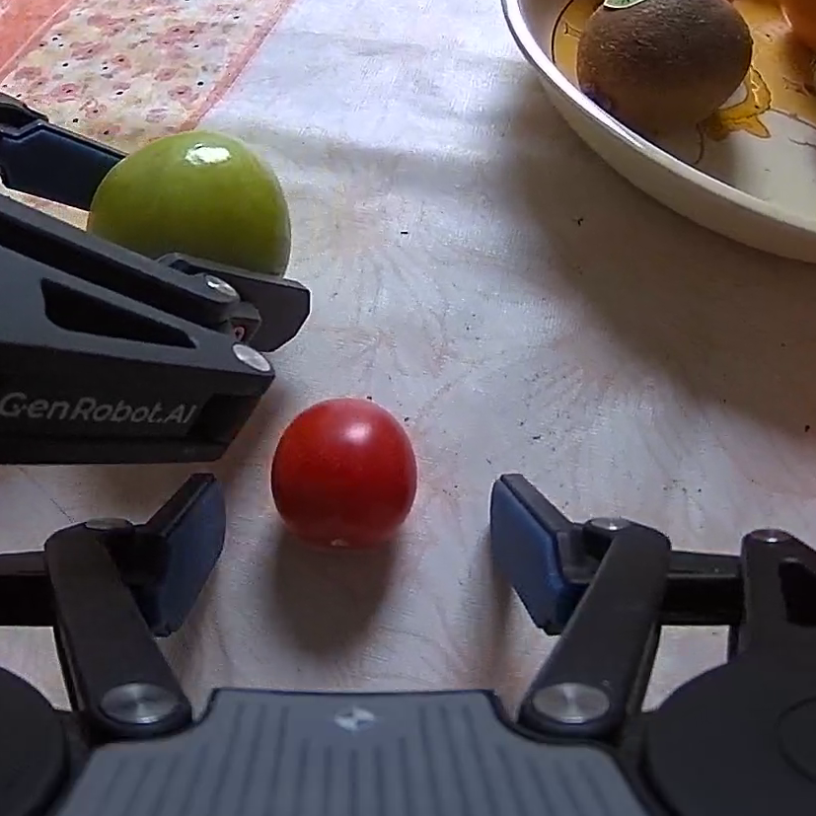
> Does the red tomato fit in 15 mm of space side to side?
Nope
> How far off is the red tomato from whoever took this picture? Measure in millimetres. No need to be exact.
135 mm
